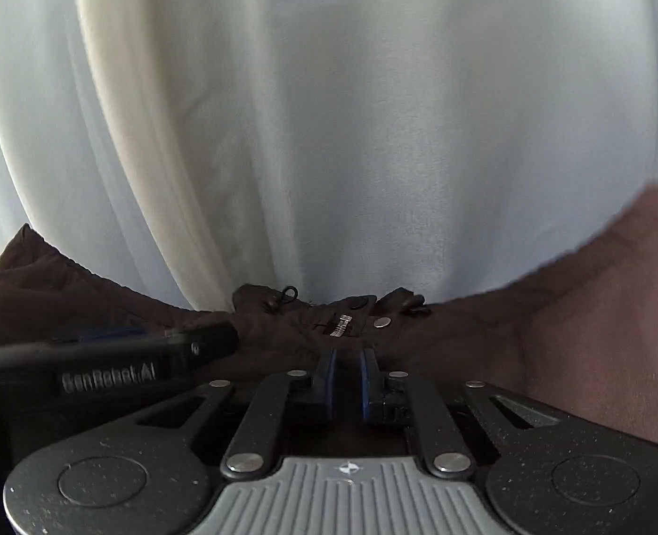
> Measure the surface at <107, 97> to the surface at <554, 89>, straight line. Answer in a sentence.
From the surface at <107, 97> to the surface at <554, 89> it is 37.6 cm.
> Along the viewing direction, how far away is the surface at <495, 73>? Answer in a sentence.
The surface at <495, 73> lies at roughly 23.2 cm from the camera.
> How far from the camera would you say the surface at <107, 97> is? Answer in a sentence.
The picture puts the surface at <107, 97> at a depth of 22.1 cm.
